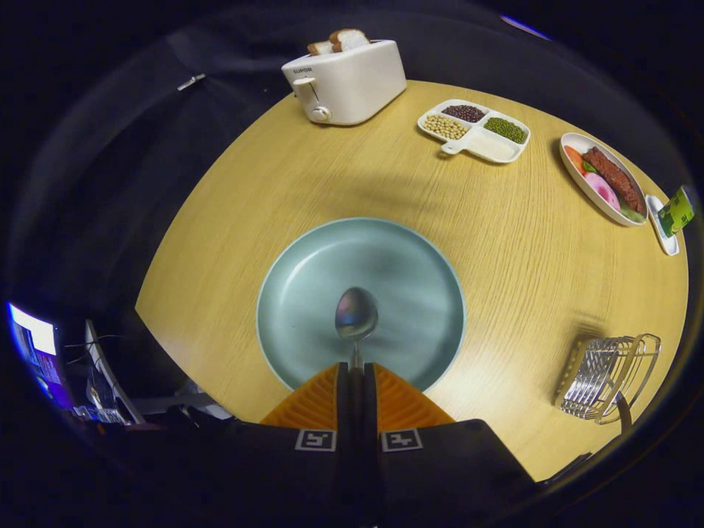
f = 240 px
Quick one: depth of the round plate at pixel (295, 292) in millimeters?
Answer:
about 260 millimeters
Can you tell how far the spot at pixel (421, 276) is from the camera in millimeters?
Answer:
about 229 millimeters
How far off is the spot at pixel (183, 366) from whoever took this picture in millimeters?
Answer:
about 278 millimeters
